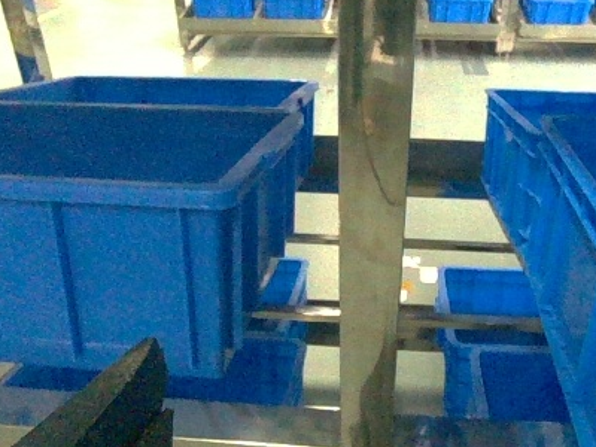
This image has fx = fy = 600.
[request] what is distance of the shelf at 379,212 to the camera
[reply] Approx. 33.5 cm.
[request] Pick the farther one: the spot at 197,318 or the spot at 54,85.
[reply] The spot at 54,85.
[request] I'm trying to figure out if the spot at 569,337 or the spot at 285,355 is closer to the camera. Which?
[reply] The spot at 569,337.
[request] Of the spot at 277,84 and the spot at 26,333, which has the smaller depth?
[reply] The spot at 26,333.
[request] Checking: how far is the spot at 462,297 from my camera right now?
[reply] Approx. 121.0 cm.
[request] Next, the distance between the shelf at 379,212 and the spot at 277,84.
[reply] Approx. 75.9 cm.
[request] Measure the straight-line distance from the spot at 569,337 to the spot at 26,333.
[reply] Approx. 44.1 cm.
